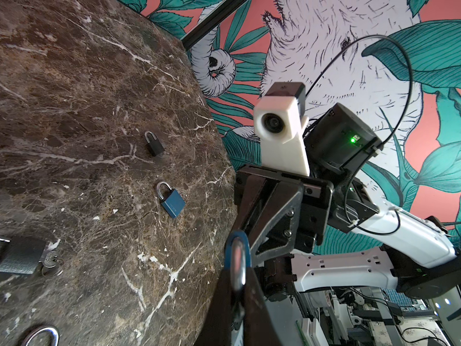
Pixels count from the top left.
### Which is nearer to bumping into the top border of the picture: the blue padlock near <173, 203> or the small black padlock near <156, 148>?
the small black padlock

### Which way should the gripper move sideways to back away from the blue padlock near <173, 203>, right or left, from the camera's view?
right

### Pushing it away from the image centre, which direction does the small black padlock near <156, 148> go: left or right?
left

